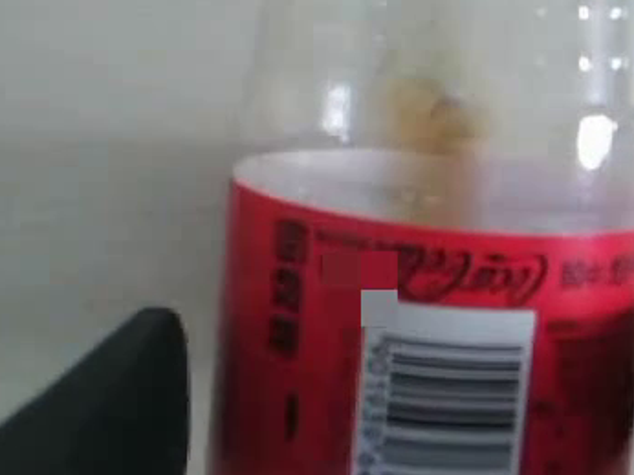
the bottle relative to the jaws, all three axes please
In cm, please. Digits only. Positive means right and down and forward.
0.2, -2.8, -1.2
